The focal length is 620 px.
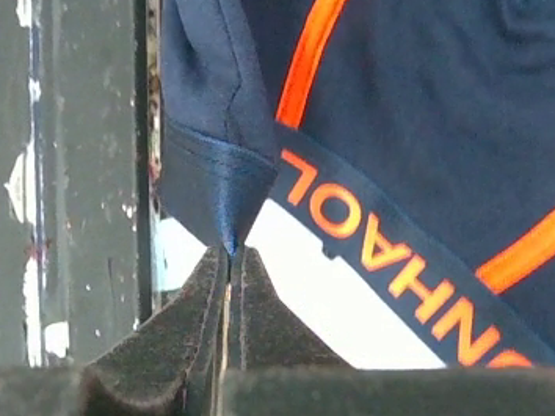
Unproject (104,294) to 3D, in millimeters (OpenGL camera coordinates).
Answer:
(-83, -41, -293)

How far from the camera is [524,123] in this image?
0.202 metres

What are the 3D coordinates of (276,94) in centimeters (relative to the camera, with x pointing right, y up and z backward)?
(0.0, 4.5, -24.1)

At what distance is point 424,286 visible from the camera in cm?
22.3

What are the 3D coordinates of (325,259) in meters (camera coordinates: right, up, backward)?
(0.018, -0.020, -0.239)

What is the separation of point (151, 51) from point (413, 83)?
0.126 meters

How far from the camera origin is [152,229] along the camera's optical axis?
11.34 inches

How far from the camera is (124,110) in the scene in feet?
0.915

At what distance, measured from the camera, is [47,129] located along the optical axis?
0.976ft

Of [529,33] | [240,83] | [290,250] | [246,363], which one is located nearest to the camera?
[246,363]

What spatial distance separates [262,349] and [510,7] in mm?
163

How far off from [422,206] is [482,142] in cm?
3.0

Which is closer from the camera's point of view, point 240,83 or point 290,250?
point 240,83

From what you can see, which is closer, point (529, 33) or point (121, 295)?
point (529, 33)

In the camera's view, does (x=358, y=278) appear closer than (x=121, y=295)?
Yes

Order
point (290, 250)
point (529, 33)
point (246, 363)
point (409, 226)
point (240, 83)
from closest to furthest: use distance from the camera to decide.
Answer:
point (246, 363) → point (240, 83) → point (529, 33) → point (409, 226) → point (290, 250)

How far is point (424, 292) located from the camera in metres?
0.223

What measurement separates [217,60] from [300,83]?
0.237 ft

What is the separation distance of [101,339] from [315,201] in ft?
0.434

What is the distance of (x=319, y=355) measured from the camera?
8.4 cm

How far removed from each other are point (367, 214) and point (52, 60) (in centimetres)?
17.2

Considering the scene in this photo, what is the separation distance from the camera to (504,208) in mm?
208

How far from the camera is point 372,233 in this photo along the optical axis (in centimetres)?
22.9
